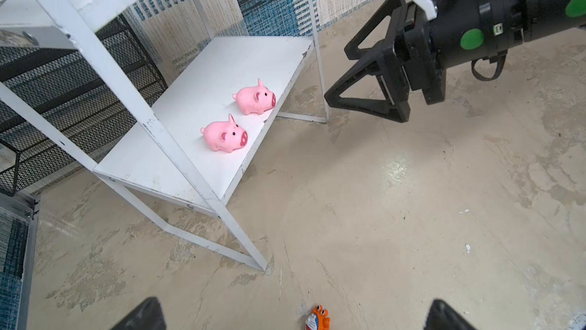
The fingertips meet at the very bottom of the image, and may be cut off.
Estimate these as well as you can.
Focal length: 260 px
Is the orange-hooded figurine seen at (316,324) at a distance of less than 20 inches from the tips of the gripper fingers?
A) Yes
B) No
A)
